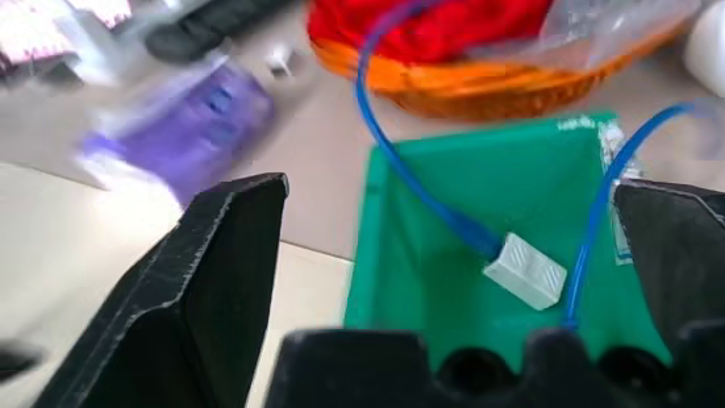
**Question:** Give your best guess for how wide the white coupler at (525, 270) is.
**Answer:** ~23 millimetres.

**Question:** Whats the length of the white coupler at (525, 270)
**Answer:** ~33 millimetres.

